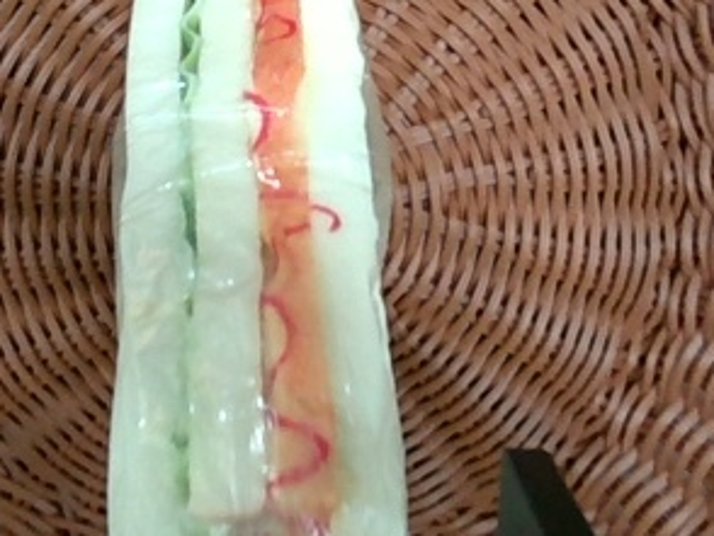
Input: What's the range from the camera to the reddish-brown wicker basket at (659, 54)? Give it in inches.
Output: Approximately 10.0 inches.
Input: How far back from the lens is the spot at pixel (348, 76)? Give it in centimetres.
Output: Somewhere near 18.8 centimetres.
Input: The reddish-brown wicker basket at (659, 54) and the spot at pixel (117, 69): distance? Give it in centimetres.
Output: About 14.4 centimetres apart.
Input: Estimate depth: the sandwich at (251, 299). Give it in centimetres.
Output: Roughly 16.5 centimetres from the viewpoint.
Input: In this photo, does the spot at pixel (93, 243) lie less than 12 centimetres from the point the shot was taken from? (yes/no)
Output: No.
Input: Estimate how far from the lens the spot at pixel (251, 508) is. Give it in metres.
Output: 0.152 metres from the camera.
